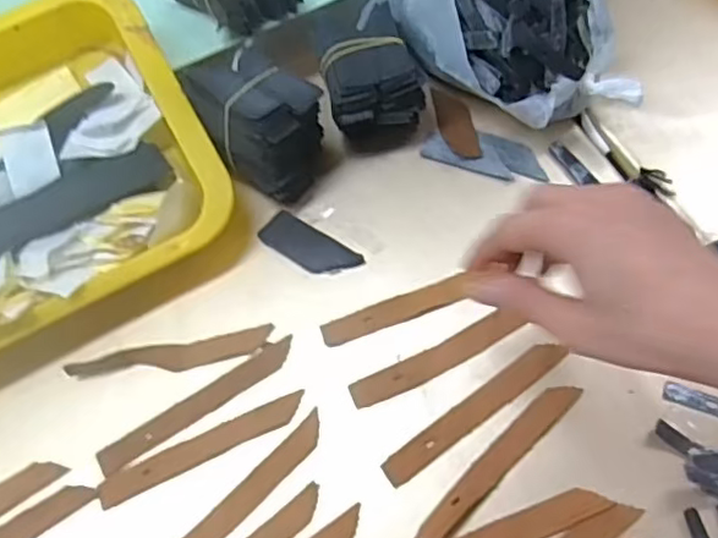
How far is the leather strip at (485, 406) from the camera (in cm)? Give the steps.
Endpoints: (387, 477), (558, 345)
Real size: about 12.3 cm
Size in the image = sqrt((558 - 387)^2 + (477 - 345)^2) = 216 px
Focal length: about 700 px
Depth = focal length * real size / size in the image = 700 * 12.3 / 216 = 39.9 cm
